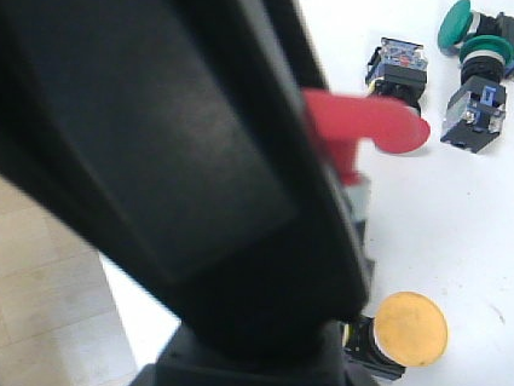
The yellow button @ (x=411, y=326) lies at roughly 29.4cm from the camera.
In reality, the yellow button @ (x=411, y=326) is 3.6cm wide.
